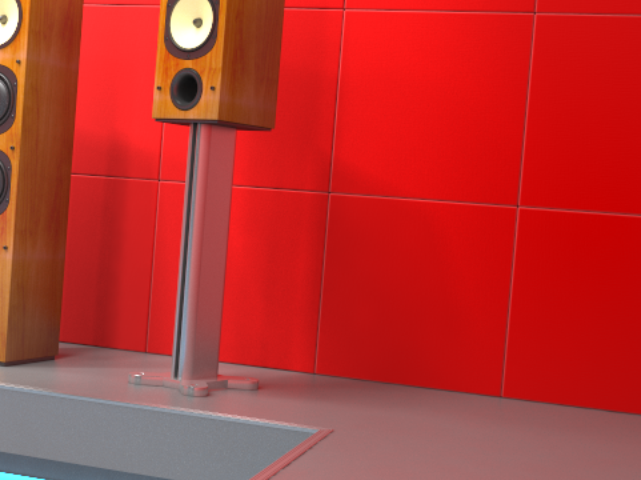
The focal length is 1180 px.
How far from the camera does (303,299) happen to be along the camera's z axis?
3.28 meters

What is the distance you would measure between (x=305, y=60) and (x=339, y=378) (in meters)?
0.87

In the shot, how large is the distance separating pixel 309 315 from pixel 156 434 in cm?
83

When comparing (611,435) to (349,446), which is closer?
(349,446)

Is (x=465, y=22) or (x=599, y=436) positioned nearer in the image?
(x=599, y=436)

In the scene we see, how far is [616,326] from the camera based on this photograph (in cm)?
309

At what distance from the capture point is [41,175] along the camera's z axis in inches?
117

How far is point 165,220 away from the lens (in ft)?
11.0

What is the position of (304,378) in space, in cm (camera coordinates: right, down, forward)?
(-4, 37, 319)

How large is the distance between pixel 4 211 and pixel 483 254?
1246 mm

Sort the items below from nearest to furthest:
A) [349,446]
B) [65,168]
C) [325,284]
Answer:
1. [349,446]
2. [65,168]
3. [325,284]

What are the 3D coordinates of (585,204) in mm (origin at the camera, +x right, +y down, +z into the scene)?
(669, -90, 3110)

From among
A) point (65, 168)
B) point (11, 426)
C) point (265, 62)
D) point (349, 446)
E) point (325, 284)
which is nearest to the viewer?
point (349, 446)

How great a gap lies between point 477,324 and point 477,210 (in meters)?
0.30

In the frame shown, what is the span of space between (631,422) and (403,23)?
3.85 ft

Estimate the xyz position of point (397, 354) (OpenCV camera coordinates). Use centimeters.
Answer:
(20, 31, 322)

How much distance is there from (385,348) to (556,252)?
1.67 feet

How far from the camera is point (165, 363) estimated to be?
127 inches

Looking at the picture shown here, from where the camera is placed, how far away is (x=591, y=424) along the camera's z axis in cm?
287

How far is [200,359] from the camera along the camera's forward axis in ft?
9.36

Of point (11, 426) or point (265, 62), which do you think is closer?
point (11, 426)

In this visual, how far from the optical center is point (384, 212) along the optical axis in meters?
3.22

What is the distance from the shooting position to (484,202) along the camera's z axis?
317cm
